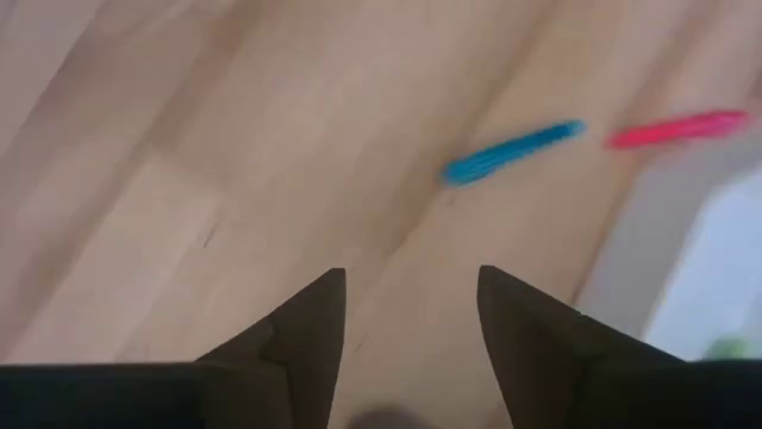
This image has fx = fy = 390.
If a vertical line through the gripper splits the frame and I delete the piece holding the translucent blue stick-shaped marker at [482, 162], is it the left or right piece that gets deleted?
A. left B. right
-> B
Which would survive longer if the image were gradually cropped from the left: the translucent blue stick-shaped marker at [482, 162] or the pink marker at [716, 124]?
A. the translucent blue stick-shaped marker B. the pink marker
-> B
